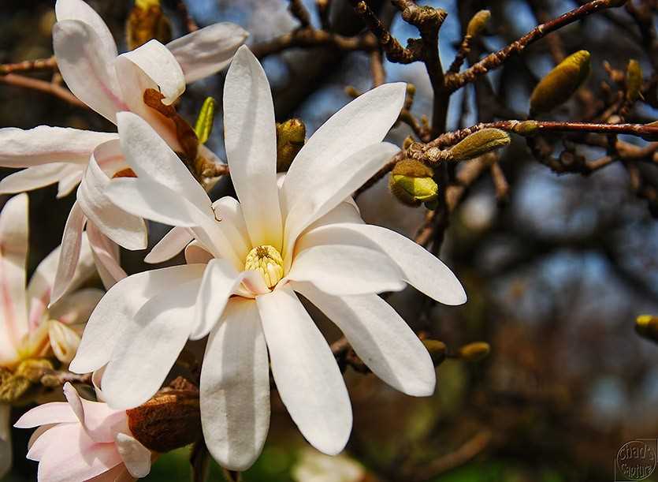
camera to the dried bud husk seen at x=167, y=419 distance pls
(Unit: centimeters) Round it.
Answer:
27 cm
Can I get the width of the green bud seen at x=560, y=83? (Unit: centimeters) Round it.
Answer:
1 cm
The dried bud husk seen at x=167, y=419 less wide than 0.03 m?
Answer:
yes
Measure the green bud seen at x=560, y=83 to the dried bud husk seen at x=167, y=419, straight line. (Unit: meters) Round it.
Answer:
0.14 m
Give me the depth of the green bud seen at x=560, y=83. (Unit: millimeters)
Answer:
285 mm
